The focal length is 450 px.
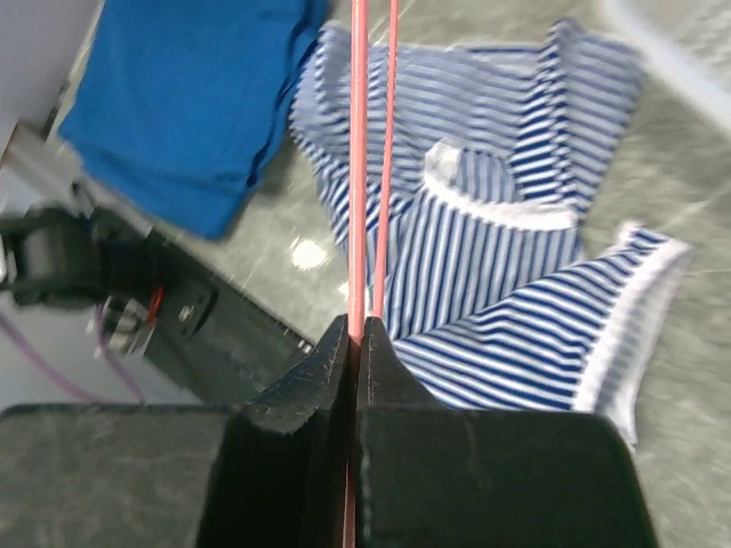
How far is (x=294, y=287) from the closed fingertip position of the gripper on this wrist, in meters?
0.30

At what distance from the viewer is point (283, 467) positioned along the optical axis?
4.9 cm

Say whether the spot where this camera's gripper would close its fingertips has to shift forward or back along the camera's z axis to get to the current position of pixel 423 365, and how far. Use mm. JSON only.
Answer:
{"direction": "forward", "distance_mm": 162}

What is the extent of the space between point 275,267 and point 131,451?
42.2cm

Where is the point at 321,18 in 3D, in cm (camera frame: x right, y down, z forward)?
(-5.0, -24.0, 42.3)

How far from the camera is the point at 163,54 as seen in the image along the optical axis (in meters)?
0.46

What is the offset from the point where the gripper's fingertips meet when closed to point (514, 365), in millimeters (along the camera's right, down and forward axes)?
(101, 46, 158)

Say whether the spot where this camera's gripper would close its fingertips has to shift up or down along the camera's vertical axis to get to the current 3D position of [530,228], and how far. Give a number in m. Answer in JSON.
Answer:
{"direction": "up", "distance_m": 0.051}

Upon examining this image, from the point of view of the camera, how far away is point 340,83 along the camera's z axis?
15.56 inches

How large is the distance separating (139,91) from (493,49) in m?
0.36

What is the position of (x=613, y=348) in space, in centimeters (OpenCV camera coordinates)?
(15.3, 4.9, 28.5)

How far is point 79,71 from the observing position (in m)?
0.58

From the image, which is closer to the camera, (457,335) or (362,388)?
(362,388)

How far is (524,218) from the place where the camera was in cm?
33.8

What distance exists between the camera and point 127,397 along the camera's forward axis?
1.658 ft

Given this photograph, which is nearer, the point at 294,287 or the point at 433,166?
the point at 433,166

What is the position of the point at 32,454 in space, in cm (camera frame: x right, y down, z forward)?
(-2.5, 1.3, 3.2)

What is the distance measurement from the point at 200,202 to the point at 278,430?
45.6 centimetres

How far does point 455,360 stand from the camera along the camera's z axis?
0.31 m

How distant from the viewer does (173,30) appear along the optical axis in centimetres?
46.0

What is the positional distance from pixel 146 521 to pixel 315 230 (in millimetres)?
408

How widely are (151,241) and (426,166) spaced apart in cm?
31.7

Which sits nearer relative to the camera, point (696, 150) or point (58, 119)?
point (696, 150)

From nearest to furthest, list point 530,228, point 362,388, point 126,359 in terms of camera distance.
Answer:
point 362,388
point 530,228
point 126,359

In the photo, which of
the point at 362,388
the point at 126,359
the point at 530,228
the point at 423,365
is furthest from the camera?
the point at 126,359

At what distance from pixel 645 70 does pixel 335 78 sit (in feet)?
0.81

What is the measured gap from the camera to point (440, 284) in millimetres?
335
